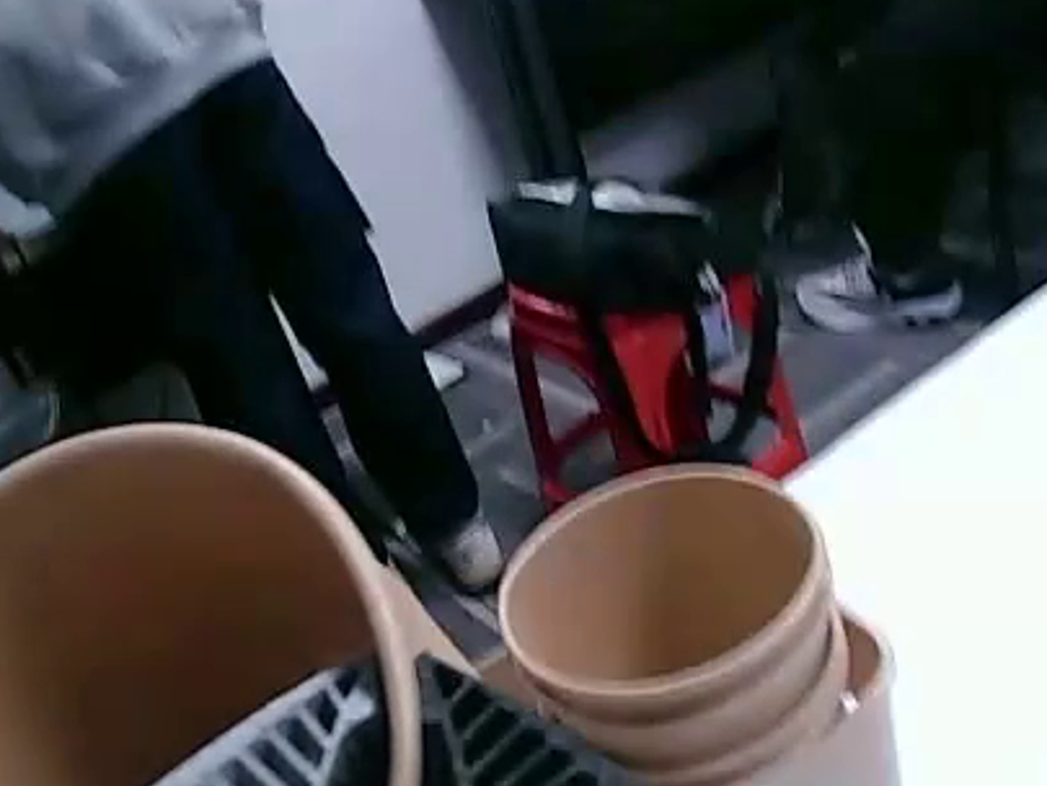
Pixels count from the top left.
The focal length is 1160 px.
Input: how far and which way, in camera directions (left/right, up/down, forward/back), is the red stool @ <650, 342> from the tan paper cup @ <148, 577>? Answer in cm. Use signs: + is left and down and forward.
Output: (-29.3, -17.8, +139.1)
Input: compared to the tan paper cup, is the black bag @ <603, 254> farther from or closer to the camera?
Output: farther
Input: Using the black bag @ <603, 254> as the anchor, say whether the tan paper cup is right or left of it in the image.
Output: left
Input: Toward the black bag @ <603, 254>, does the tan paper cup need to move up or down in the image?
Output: up
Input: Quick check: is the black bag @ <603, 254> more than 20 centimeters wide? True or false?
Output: True
